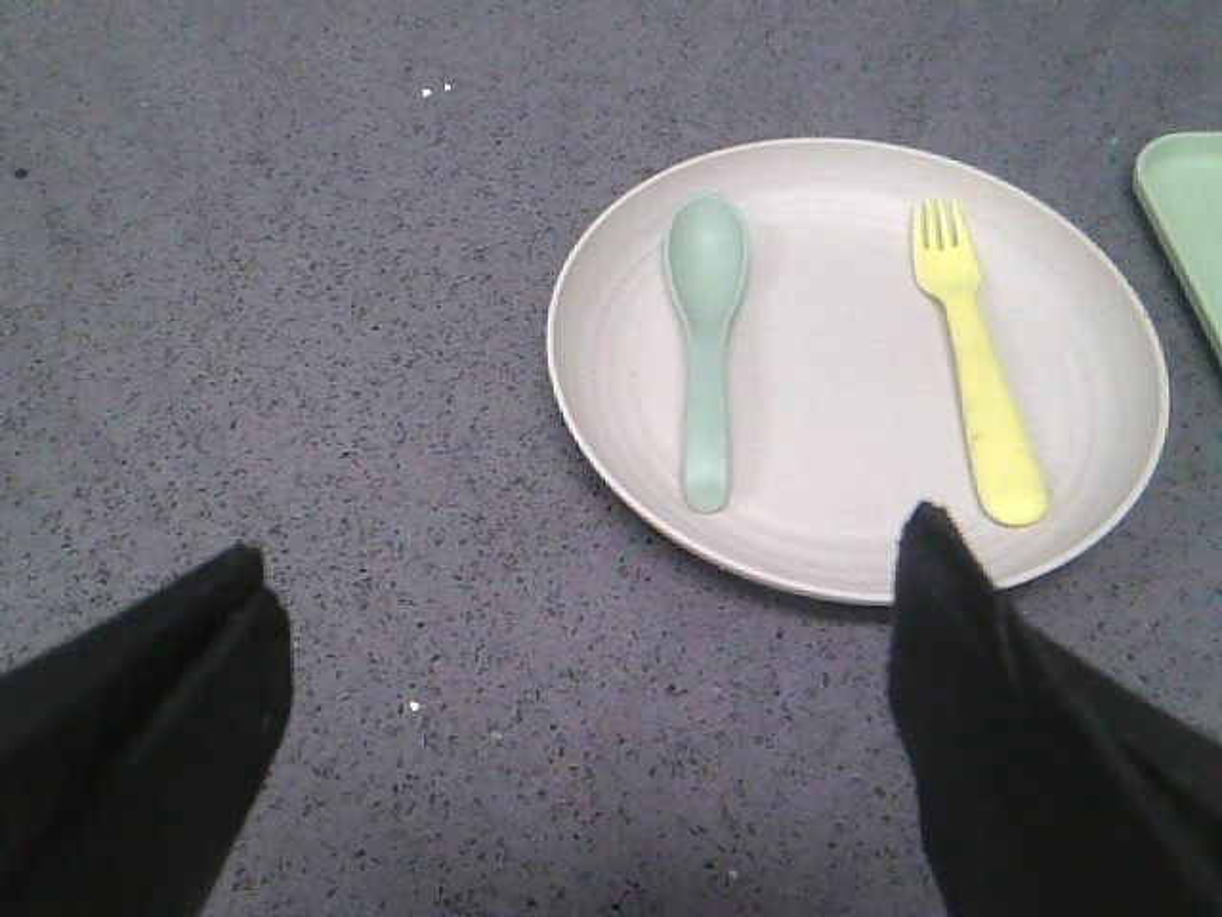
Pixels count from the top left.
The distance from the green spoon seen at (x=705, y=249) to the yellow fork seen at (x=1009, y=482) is 6.0 in.
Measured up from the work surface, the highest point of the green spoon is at 1.0 in.
